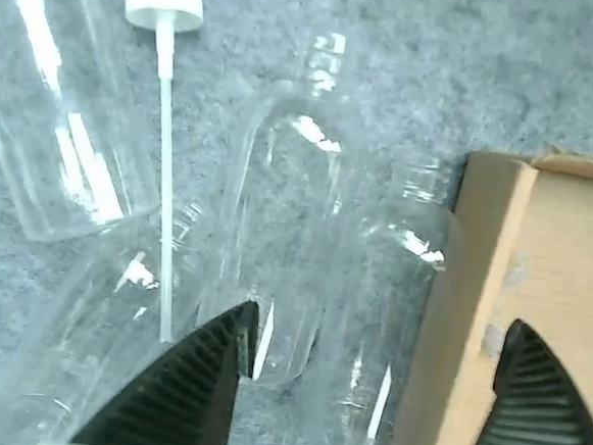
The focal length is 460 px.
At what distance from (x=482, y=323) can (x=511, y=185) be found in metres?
0.04

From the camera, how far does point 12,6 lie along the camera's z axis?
0.15 meters

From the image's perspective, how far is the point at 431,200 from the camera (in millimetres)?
173

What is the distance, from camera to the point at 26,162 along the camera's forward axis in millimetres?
165

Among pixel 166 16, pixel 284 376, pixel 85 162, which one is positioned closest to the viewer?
pixel 166 16

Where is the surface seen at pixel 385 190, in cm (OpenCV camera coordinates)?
(3.3, -1.2, 17.2)

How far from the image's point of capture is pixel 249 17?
0.513 ft

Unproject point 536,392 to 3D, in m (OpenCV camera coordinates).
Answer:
(0.047, 0.034, 0.091)

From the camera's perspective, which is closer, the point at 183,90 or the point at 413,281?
the point at 183,90

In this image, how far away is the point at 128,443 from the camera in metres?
0.08

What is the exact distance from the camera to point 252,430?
0.20 meters

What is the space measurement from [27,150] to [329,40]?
0.370 ft

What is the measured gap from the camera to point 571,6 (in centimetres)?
15.9

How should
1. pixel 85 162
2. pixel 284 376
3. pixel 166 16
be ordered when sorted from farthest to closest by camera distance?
pixel 284 376, pixel 85 162, pixel 166 16

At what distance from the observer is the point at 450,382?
0.494 feet

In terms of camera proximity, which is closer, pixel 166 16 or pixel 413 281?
pixel 166 16

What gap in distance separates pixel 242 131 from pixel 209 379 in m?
0.09

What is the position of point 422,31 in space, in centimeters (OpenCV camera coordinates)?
(4.3, -6.5, 15.9)

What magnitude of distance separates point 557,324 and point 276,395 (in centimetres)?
11.8

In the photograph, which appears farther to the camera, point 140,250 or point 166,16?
point 140,250

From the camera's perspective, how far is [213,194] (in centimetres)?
17.0

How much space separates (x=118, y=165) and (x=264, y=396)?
0.357 ft

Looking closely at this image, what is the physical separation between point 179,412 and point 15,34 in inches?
5.47
